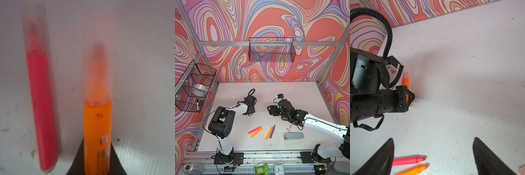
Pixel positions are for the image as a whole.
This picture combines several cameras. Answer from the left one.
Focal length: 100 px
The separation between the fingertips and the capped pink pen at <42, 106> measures 5.7 centimeters.
